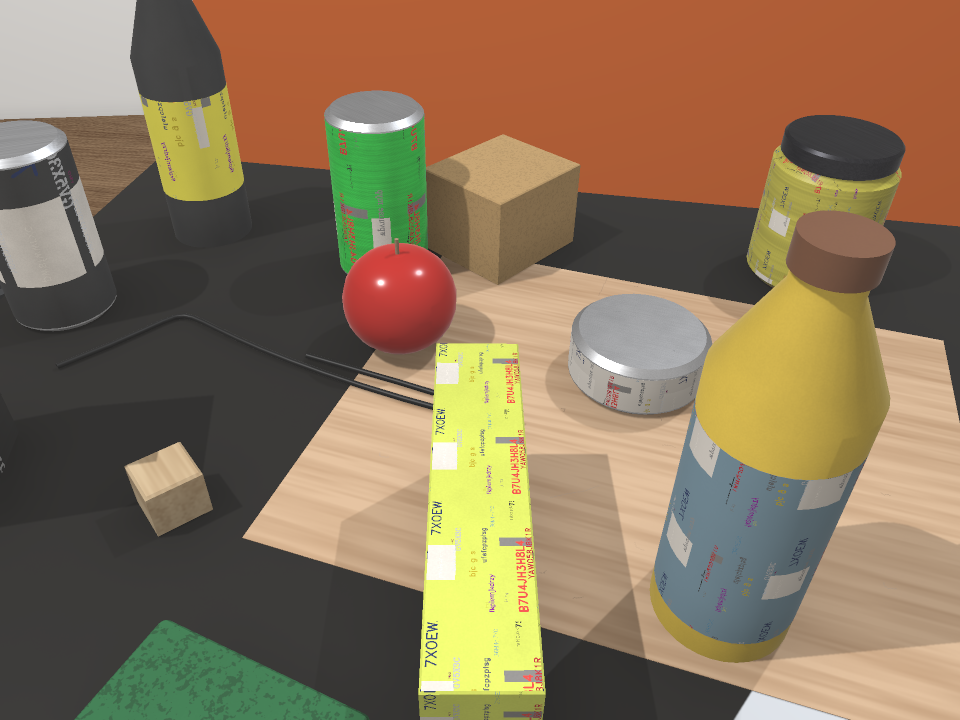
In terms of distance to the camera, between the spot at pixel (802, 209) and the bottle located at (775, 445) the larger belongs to the spot at pixel (802, 209).
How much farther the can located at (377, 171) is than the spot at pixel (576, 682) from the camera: 18 centimetres.
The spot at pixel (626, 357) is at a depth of 46 centimetres.
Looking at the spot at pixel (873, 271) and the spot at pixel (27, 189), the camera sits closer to the spot at pixel (873, 271).
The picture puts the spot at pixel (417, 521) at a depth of 41 centimetres.
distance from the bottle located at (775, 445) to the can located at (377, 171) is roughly 34 centimetres
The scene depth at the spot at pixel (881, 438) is 47 centimetres.
